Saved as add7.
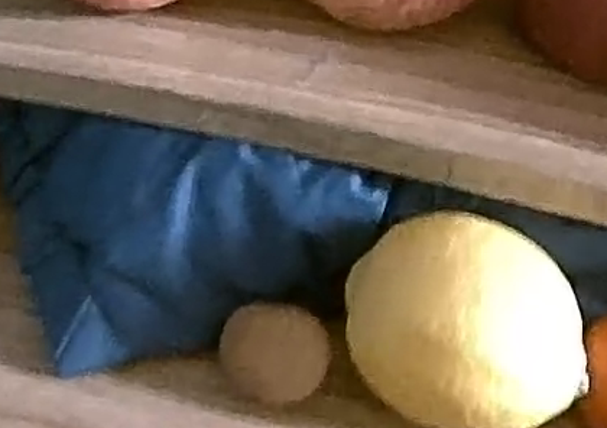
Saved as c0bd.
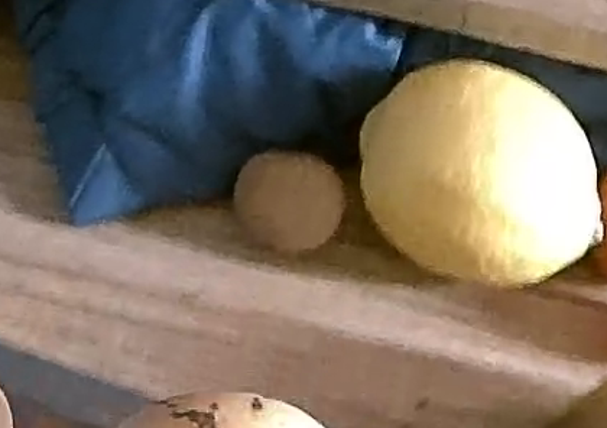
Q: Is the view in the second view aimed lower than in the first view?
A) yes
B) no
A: A)
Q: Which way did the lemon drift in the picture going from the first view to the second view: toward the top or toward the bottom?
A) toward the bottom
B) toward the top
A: B)
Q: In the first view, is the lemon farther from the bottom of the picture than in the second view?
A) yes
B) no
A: B)
